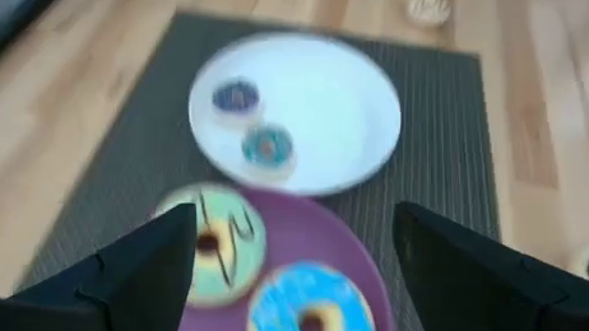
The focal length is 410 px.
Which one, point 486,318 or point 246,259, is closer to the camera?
point 486,318

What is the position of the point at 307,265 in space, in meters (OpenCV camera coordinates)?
(0.009, 0.069, 0.288)

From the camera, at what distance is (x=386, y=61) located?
46.6 cm

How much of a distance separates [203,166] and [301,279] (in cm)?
14.3

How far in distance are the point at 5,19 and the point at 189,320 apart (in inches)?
15.73

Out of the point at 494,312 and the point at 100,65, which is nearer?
the point at 494,312

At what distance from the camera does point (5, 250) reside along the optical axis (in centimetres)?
30.6

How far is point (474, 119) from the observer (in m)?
0.425

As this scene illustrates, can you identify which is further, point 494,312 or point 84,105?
point 84,105

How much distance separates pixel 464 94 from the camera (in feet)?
1.456

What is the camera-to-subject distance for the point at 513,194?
1.237ft

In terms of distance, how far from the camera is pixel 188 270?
0.098 m

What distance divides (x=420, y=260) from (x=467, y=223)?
0.946 feet

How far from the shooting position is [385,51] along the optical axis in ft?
1.560

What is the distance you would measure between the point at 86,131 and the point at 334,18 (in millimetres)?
315

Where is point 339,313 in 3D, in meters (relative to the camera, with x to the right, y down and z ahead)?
(0.028, 0.095, 0.270)

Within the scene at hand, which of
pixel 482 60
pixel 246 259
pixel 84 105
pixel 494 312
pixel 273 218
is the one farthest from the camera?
pixel 482 60

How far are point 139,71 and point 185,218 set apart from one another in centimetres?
37.8

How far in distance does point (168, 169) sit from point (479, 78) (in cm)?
34.3

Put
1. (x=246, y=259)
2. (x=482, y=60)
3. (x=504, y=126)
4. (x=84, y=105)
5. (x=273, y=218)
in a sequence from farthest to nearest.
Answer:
(x=482, y=60) → (x=504, y=126) → (x=84, y=105) → (x=273, y=218) → (x=246, y=259)

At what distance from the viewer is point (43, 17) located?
0.465 meters

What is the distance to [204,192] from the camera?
0.971 feet

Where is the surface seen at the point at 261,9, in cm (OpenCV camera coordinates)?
(-4.1, -19.4, 50.4)
